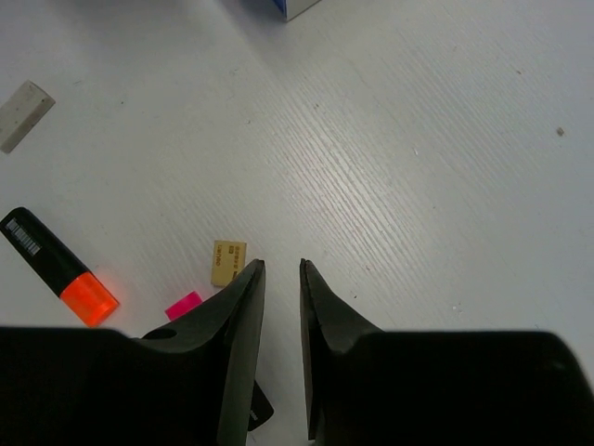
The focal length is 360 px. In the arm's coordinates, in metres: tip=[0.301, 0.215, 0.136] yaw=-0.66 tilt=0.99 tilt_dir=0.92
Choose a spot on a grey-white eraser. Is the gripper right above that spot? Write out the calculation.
Grey-white eraser: at (21, 111)
Going straight down, the gripper lands at: (289, 267)
Offset right in the picture ≈ -0.204 m
Offset up in the picture ≈ 0.114 m
Picture right, in the arm's axes = (cos(yaw), sin(yaw)) = (cos(-0.66), sin(-0.66)) = (0.790, -0.613)
Picture up, in the arm's axes = (-sin(yaw), cos(yaw)) = (0.613, 0.790)
Move = offset right * picture right + offset up * picture up = -0.204 * (0.790, -0.613) + 0.114 * (0.613, 0.790) = (-0.091, 0.215) m
New position = tip + move = (0.301, 0.215) + (-0.091, 0.215) = (0.210, 0.430) m
Length of the move = sqrt((-0.091)^2 + 0.215^2) = 0.233 m
Lined up (within 0.02 m)? 0.233 >= 0.02, so no
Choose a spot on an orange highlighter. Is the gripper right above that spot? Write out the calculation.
Orange highlighter: at (46, 255)
Going straight down, the gripper lands at: (289, 267)
Offset right in the picture ≈ -0.176 m
Offset up in the picture ≈ 0.006 m
Picture right, in the arm's axes = (cos(yaw), sin(yaw)) = (cos(-0.66), sin(-0.66)) = (0.790, -0.613)
Picture up, in the arm's axes = (-sin(yaw), cos(yaw)) = (0.613, 0.790)
Move = offset right * picture right + offset up * picture up = -0.176 * (0.790, -0.613) + 0.006 * (0.613, 0.790) = (-0.135, 0.113) m
New position = tip + move = (0.301, 0.215) + (-0.135, 0.113) = (0.166, 0.328) m
Length of the move = sqrt((-0.135)^2 + 0.113^2) = 0.176 m
Lined up (within 0.02 m)? 0.176 >= 0.02, so no
